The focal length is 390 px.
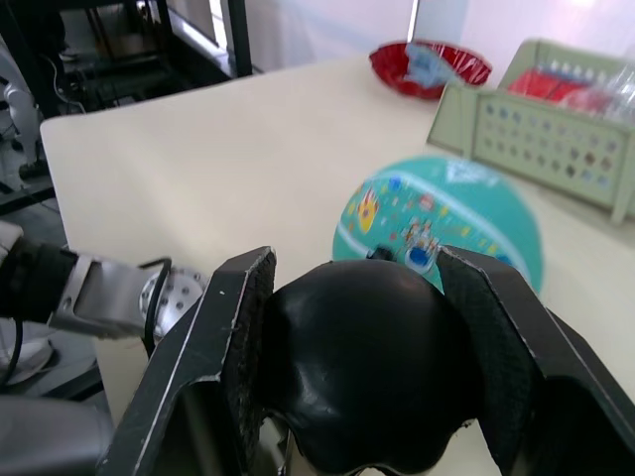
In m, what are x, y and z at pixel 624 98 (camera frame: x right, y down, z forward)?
(0.372, -0.167, 0.462)

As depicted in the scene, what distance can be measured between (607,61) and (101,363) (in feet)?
2.552

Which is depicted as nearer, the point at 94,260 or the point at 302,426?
the point at 302,426

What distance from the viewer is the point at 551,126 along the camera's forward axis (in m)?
0.479

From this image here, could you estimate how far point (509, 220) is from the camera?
0.276 m

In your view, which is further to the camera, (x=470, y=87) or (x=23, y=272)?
(x=470, y=87)

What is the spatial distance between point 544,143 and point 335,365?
53.2cm

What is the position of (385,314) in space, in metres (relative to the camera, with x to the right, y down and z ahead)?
(0.013, 0.015, 0.076)

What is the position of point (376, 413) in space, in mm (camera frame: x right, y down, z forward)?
(10, 30, 65)

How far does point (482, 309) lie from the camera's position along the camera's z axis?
7.1 centimetres

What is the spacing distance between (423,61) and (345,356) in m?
0.818

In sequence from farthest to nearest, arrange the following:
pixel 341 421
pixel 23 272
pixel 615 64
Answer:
pixel 615 64, pixel 23 272, pixel 341 421

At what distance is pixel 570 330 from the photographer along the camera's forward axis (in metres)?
0.061

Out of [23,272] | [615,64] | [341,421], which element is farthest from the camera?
[615,64]

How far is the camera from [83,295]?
29.5 centimetres

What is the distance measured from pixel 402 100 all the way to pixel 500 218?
1.678ft

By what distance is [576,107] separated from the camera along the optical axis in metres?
0.488

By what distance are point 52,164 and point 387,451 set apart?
0.685 metres

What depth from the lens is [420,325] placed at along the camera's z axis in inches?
2.95

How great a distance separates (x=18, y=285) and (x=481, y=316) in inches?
12.58

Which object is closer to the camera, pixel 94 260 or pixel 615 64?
pixel 94 260

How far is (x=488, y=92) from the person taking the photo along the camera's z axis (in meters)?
0.506

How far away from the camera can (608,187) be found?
18.27 inches
